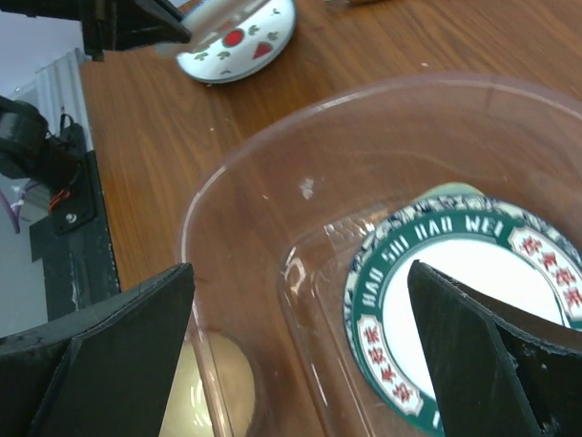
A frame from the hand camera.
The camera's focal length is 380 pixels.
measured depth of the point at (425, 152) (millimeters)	360
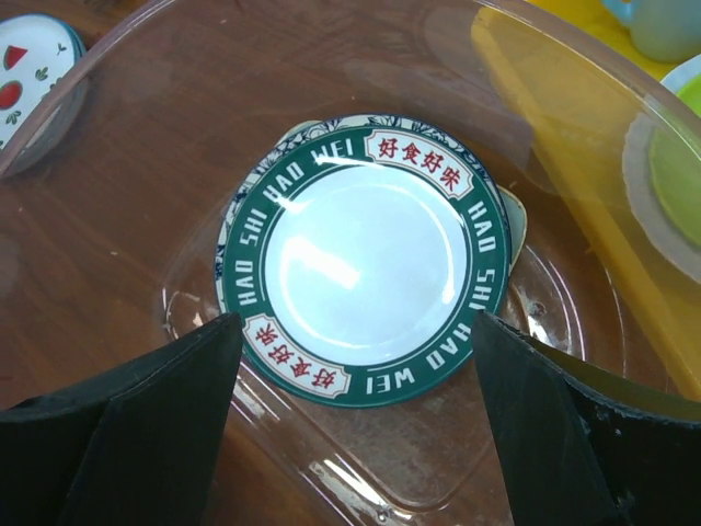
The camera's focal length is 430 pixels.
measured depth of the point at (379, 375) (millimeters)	279
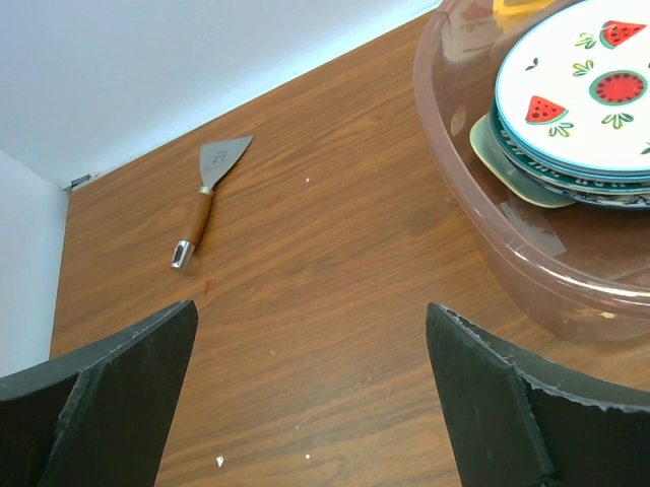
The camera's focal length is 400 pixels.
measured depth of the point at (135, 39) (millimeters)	538
